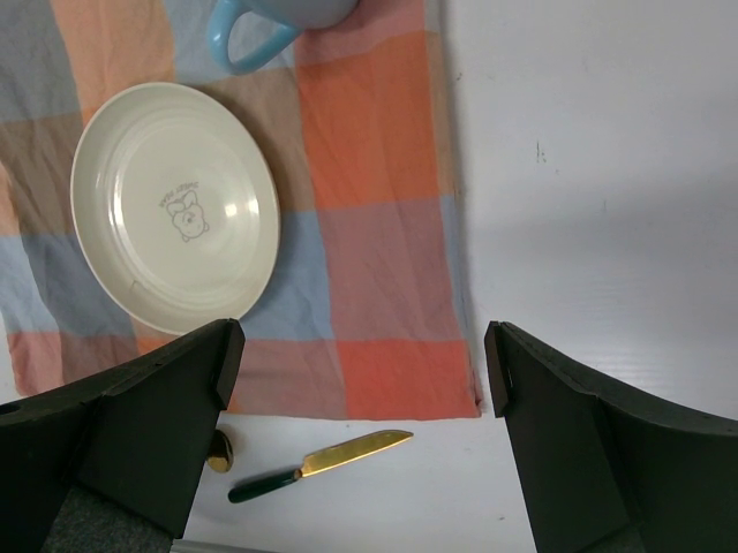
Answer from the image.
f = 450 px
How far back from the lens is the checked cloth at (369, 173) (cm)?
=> The checked cloth at (369, 173) sits about 31.6 cm away.
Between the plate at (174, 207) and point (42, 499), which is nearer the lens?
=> Point (42, 499) is closer to the camera.
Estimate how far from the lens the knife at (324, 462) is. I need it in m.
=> The camera is 0.392 m from the knife at (324, 462).
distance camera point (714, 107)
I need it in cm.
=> About 26.2 cm.
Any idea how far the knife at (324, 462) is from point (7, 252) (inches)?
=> Estimated: 14.4 in.
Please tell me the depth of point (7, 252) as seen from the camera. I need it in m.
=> 0.433 m.
